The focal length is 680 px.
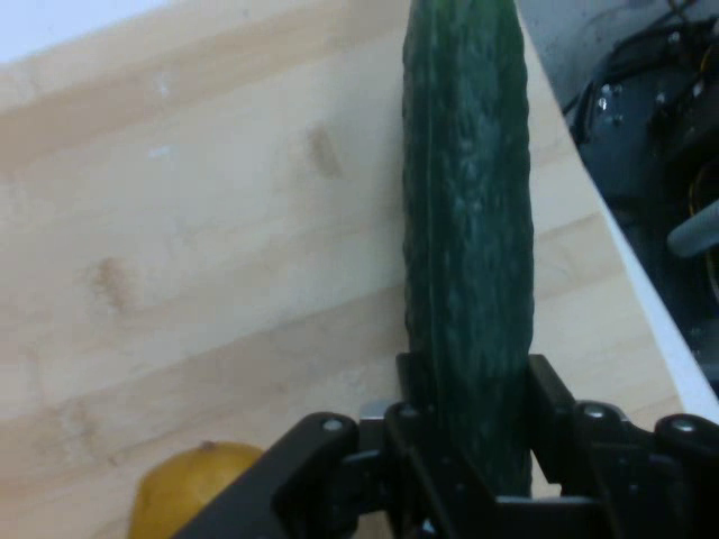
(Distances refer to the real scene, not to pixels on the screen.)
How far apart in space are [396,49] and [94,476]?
19.9 cm

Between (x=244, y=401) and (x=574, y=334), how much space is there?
0.409 ft

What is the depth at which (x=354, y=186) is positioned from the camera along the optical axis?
26.3cm

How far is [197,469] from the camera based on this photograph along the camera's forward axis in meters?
0.21

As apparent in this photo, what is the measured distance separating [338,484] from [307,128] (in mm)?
171

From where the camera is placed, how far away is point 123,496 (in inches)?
9.83

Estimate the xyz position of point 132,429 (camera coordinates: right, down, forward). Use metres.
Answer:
(-0.084, 0.060, 0.253)

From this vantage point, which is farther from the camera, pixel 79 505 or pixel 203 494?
pixel 79 505

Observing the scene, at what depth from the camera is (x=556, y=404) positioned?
14.5cm

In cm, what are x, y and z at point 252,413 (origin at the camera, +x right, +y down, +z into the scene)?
(-4.0, 5.4, 25.2)

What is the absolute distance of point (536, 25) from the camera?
0.84 meters

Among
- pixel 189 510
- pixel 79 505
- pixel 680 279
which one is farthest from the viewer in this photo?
pixel 680 279

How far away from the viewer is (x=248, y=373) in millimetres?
254

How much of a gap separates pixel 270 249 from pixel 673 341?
0.508ft

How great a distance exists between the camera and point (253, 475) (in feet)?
0.37

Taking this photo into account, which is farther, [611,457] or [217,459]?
[217,459]

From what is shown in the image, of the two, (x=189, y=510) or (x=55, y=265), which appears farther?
(x=55, y=265)

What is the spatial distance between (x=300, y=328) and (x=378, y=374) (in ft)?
0.11

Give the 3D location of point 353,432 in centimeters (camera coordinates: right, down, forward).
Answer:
(-0.1, 3.2, 13.2)

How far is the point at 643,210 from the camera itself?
26.25 inches

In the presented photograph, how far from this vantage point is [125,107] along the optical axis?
272mm

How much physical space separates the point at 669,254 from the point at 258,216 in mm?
518

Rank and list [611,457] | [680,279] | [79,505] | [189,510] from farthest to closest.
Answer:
1. [680,279]
2. [79,505]
3. [189,510]
4. [611,457]
